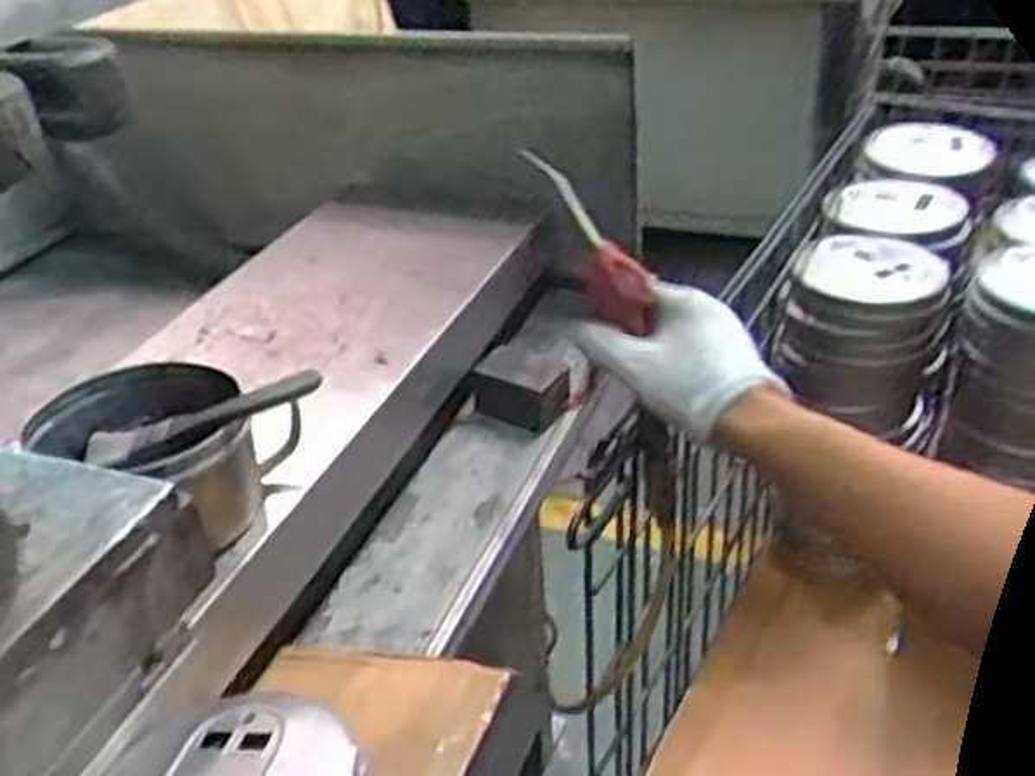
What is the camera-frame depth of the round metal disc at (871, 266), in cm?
89.3
